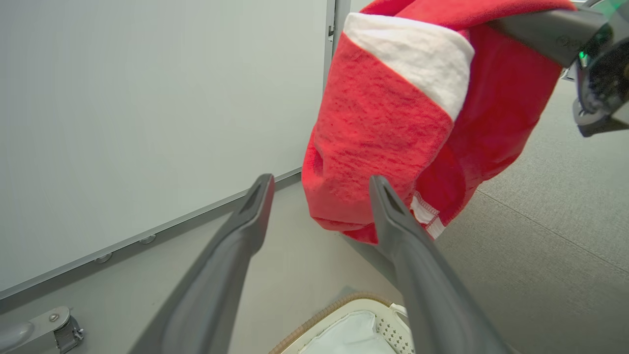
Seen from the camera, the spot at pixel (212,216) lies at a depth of 69.8 centimeters.
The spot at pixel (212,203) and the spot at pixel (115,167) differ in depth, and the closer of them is the spot at pixel (115,167).
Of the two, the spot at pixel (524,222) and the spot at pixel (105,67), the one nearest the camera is the spot at pixel (524,222).
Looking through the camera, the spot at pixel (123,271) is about 54.9 centimeters away.
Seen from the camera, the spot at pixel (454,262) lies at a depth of 39.1 centimeters.
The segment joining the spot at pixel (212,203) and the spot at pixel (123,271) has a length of 24.9 centimeters.
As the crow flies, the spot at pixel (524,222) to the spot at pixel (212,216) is 69.7 centimeters.
